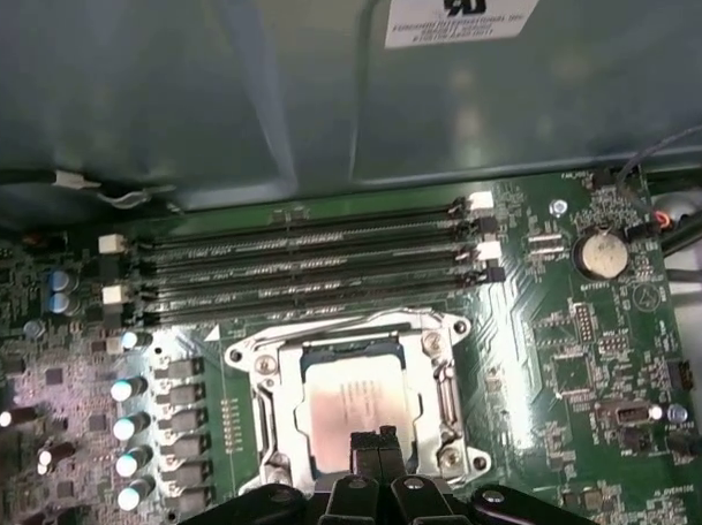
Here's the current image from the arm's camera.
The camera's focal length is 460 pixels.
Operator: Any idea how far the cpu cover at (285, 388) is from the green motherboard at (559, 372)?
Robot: That's roughly 11.6 cm.
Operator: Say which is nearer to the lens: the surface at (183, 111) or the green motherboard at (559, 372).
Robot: The surface at (183, 111).
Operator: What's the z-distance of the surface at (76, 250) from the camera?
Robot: Looks like 19.3 cm.
